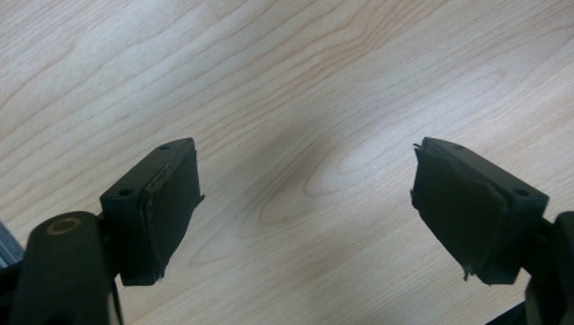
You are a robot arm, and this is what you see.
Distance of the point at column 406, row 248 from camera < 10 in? yes
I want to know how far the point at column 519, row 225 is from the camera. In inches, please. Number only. 2.7
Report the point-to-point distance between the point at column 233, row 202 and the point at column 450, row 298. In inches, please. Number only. 5.5
